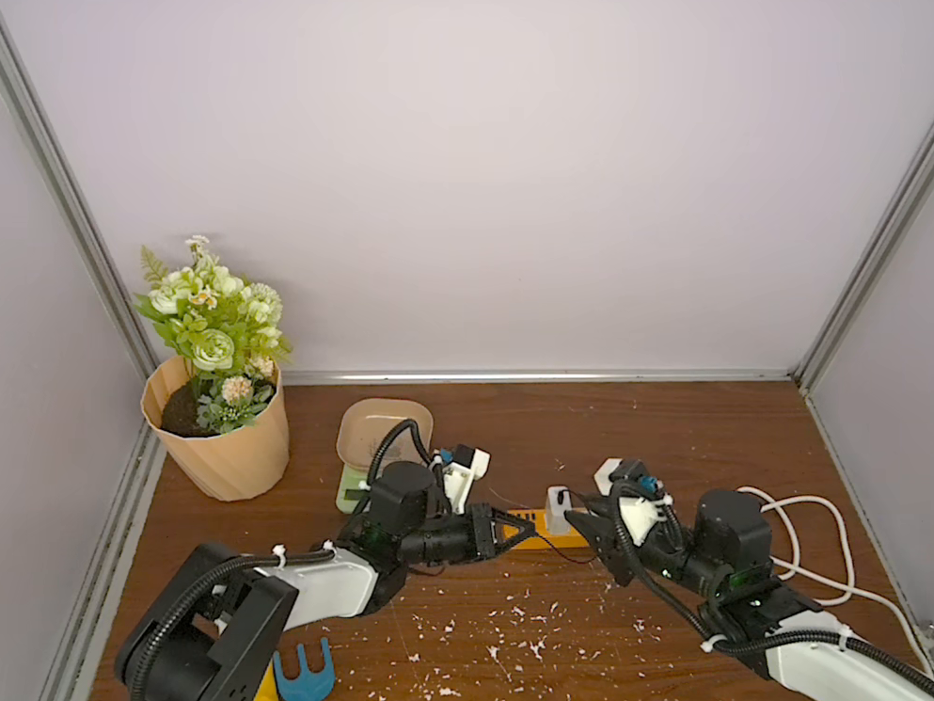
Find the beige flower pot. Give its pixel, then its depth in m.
(228, 429), 0.921 m
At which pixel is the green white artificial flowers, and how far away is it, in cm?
(226, 332), 92.0 cm
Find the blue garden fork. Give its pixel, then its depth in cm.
(306, 685), 87.0 cm
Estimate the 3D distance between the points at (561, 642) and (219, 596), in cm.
52.1
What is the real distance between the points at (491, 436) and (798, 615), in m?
0.616
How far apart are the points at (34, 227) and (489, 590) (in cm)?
84.7
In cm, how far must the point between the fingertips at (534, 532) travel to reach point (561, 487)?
11.9
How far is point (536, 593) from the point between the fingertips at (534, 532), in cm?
14.2
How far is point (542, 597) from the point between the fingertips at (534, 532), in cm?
14.6
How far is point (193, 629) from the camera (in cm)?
52.7
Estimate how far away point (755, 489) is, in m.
1.074
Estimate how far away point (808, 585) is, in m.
0.963
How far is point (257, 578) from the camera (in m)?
0.550
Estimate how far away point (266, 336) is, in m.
0.943
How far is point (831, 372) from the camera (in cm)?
120.8
